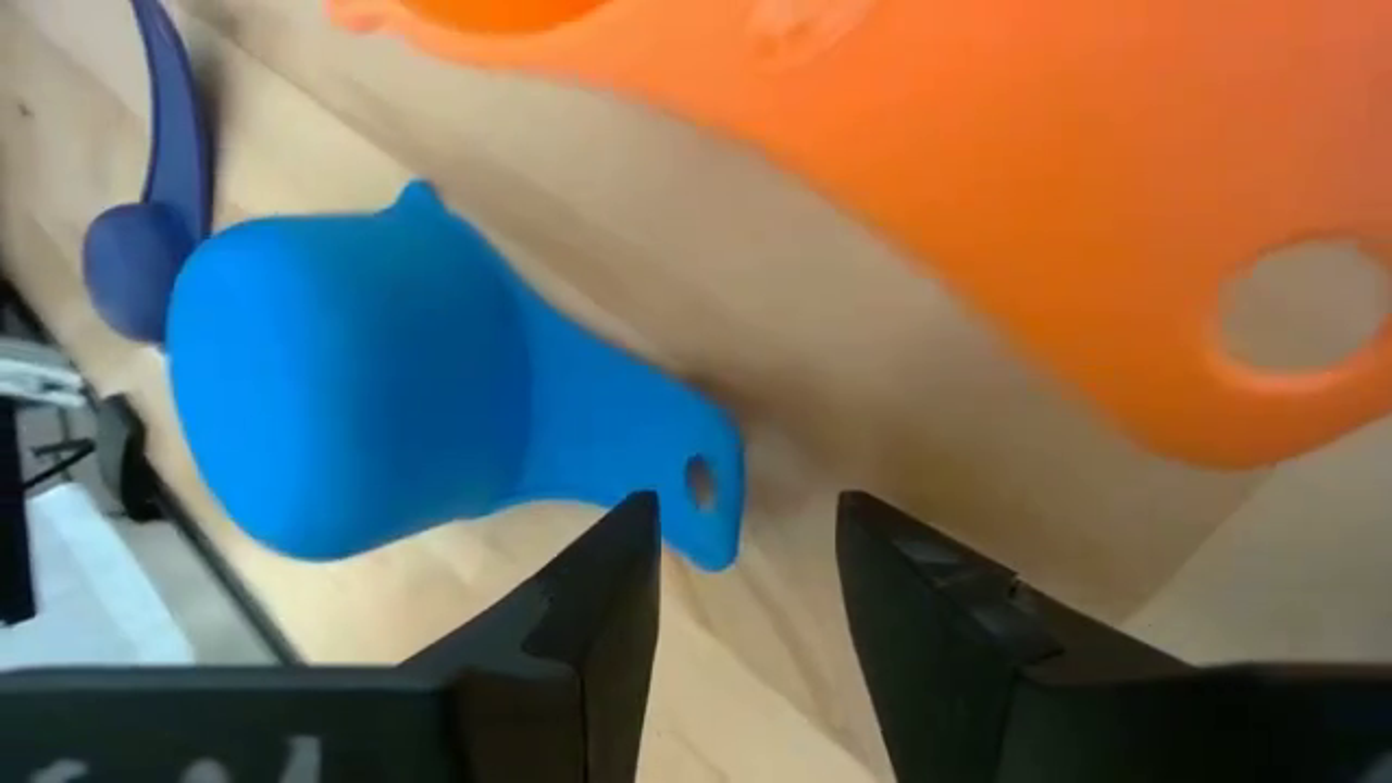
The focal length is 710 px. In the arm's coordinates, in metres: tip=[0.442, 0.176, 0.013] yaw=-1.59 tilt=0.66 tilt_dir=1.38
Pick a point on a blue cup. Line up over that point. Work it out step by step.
Blue cup: at (359, 414)
Spot straight below the gripper: (799, 491)
Offset right in the picture ≈ -0.064 m
Offset up in the picture ≈ 0.012 m
Picture right, in the arm's axes = (cos(yaw), sin(yaw)) = (cos(-1.59), sin(-1.59)) = (-0.019, -1.000)
Picture up, in the arm's axes = (-sin(yaw), cos(yaw)) = (1.000, -0.019)
Move = offset right × picture right + offset up × picture up = -0.064 × (-0.019, -1.000) + 0.012 × (1.000, -0.019) = (0.013, 0.064) m
Target = tip + move = (0.442, 0.176) + (0.013, 0.064) = (0.455, 0.240) m
Distance to move = √(0.013² + 0.064²) = 0.065 m
Lined up before moving (within 0.02 m)? 0.065 ≥ 0.02, so no
